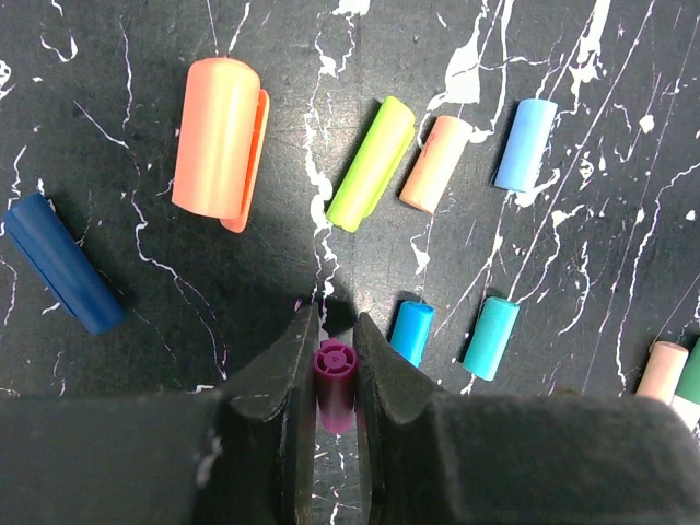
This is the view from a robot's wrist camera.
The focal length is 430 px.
Q: Pixel (351, 226) — depth (millimetres)?
A: ~135 millimetres
Q: What depth does the camera see pixel (280, 264) at (millimetres)?
A: ~143 millimetres
Q: distance from camera to pixel (37, 96) (millimetres)?
A: ~114 millimetres
